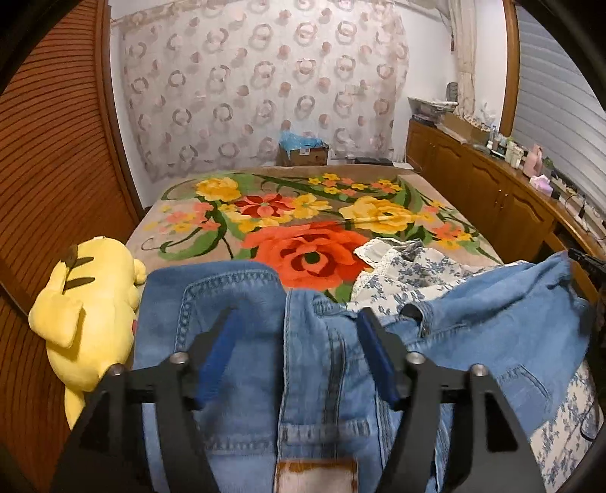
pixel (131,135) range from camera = 1.36 meters
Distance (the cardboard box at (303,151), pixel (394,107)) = 0.92 meters
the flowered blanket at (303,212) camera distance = 0.84 meters
